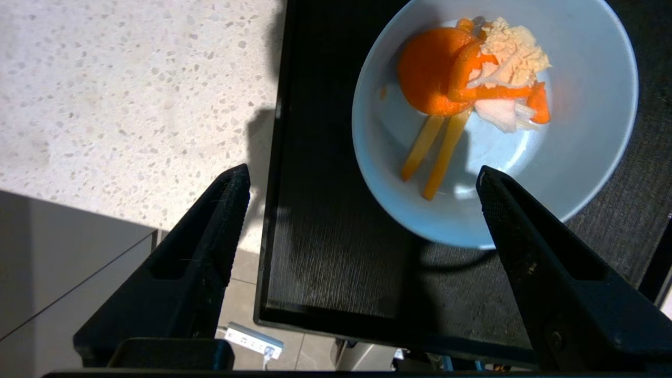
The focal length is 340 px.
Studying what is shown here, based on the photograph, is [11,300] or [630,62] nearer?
[630,62]

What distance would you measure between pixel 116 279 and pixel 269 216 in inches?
19.86

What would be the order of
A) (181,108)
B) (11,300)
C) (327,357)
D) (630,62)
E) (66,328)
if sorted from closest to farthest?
(630,62) → (181,108) → (11,300) → (66,328) → (327,357)

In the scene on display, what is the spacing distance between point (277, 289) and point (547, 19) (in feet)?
0.695

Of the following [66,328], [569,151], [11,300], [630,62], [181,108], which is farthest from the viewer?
[66,328]

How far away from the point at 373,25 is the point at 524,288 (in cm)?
15.4

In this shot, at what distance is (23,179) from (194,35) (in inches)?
6.07

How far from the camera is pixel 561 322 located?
0.256ft

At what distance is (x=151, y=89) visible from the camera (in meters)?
0.210

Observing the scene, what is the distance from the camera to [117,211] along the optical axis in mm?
231

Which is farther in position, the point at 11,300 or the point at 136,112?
the point at 11,300

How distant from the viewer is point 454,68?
0.157m

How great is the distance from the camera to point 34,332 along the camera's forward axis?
1.361ft

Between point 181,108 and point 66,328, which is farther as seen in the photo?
point 66,328

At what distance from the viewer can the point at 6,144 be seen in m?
0.222

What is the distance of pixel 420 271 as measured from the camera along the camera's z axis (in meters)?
0.228

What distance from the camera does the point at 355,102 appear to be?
148 mm

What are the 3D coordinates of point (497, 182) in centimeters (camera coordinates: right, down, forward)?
(5.6, -0.2, 11.7)

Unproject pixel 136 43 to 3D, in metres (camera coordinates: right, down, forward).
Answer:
(-0.119, -0.087, 0.203)

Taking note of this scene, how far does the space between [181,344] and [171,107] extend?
7.34 inches

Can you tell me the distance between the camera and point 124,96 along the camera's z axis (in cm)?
21.1

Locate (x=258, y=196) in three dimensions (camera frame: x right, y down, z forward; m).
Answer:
(-0.051, 0.005, 0.225)

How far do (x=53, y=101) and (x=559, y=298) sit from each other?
0.278 m
